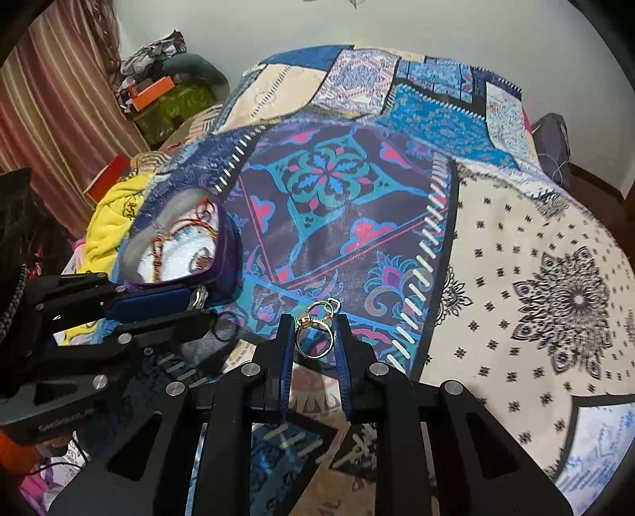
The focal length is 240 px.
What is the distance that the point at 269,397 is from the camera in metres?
0.069

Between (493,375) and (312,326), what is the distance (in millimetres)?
116

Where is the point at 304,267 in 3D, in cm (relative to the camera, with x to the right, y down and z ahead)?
(-0.3, 0.4, 17.3)

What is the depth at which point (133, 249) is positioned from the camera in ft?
0.559

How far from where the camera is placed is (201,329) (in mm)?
121

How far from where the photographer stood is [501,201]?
150 millimetres

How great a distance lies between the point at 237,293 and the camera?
17.0 cm

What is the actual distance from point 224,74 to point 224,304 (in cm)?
176.9

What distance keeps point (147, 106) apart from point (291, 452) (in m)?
1.775

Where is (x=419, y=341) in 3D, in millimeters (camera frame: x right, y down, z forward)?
(67, 48, 134)

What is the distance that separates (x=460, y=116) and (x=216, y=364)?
0.585 m

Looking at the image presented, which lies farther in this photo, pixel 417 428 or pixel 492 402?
pixel 492 402

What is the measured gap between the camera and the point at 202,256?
0.161 metres

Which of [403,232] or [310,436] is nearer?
[310,436]

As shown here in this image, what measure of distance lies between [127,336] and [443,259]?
0.624 feet

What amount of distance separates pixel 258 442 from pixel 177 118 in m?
1.422

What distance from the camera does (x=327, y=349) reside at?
0.138 metres

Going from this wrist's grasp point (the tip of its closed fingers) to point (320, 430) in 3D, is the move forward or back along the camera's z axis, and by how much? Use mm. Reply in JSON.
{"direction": "back", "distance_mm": 21}

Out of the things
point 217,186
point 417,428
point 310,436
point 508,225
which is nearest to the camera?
point 417,428

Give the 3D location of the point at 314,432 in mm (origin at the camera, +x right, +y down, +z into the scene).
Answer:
(3, 90, 107)

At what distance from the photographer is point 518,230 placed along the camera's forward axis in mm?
139

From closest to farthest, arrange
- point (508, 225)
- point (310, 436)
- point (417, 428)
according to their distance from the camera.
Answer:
point (417, 428) → point (310, 436) → point (508, 225)

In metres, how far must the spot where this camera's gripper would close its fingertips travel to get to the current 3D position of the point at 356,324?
0.032

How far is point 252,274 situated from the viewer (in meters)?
0.177

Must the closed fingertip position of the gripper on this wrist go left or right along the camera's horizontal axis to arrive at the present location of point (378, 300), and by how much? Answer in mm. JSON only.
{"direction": "right", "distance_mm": 44}

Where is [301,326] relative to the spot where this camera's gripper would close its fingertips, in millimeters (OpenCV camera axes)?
(-6, 2, 17)
